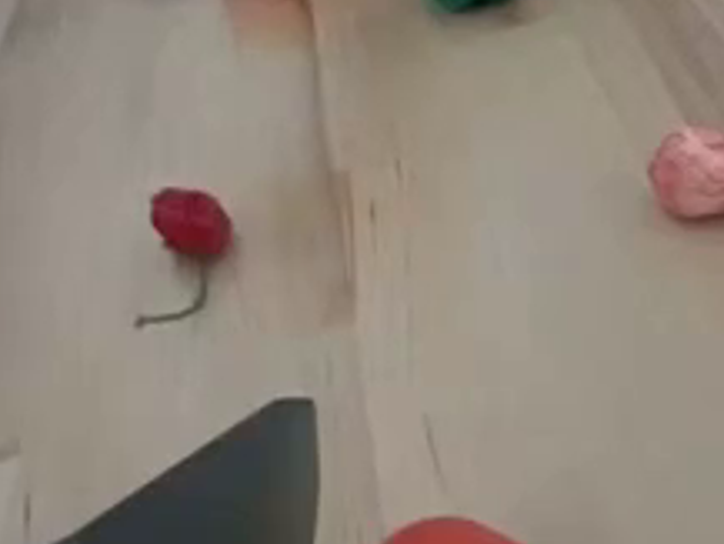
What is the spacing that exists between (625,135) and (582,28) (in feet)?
0.236

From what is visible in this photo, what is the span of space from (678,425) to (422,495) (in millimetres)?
61

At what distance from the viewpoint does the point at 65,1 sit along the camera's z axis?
51.3 centimetres

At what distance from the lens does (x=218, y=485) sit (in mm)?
85

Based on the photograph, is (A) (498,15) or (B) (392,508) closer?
(B) (392,508)

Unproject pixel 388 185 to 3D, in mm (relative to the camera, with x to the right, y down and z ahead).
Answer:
(9, -27, 341)

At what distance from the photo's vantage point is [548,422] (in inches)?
9.96

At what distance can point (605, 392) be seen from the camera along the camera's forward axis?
255 mm

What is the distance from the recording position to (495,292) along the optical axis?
29.2 centimetres

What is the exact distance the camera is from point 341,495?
0.829ft

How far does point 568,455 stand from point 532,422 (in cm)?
1.3

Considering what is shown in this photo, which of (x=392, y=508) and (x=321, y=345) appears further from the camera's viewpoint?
(x=321, y=345)

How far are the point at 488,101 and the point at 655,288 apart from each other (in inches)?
4.35

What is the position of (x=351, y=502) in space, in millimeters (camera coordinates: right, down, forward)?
(-2, 53, 251)

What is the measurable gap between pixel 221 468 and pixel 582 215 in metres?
0.233

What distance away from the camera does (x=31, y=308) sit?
33.8cm

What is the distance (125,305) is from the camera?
12.91 inches

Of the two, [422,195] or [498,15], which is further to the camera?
[498,15]

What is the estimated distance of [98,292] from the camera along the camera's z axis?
13.21 inches

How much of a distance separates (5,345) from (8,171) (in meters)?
0.099

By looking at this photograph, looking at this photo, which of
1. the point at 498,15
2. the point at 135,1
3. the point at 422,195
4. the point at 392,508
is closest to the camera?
the point at 392,508

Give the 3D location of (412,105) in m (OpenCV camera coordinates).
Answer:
(0.018, -0.058, 0.374)

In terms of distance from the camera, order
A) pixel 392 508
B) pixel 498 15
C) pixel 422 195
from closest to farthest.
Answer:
pixel 392 508 → pixel 422 195 → pixel 498 15
